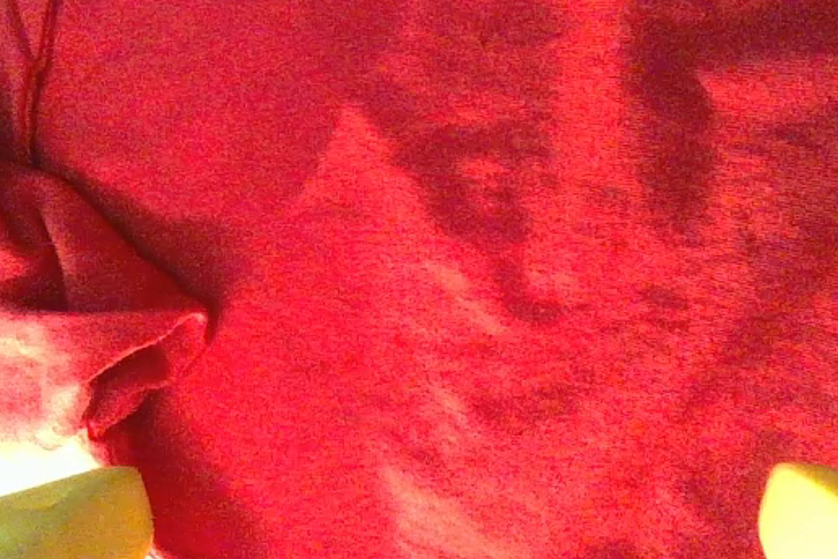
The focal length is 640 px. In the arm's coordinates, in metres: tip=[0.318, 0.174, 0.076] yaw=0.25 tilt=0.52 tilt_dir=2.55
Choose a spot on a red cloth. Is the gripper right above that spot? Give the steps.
Red cloth: at (447, 216)
Where the gripper would land: (546, 389)
Offset right in the picture ≈ -0.024 m
Offset up in the picture ≈ 0.041 m
Picture right, in the arm's axes = (cos(yaw), sin(yaw)) = (cos(0.25), sin(0.25)) = (0.969, 0.247)
Picture up, in the arm's axes = (-sin(yaw), cos(yaw)) = (-0.247, 0.969)
Move = offset right × picture right + offset up × picture up = -0.024 × (0.969, 0.247) + 0.041 × (-0.247, 0.969) = (-0.033, 0.034) m
New position = tip + move = (0.318, 0.174) + (-0.033, 0.034) = (0.285, 0.208) m
Length of the move = √((-0.033)² + 0.034²) = 0.047 m
Lined up (within 0.02 m)? 0.047 ≥ 0.02, so no
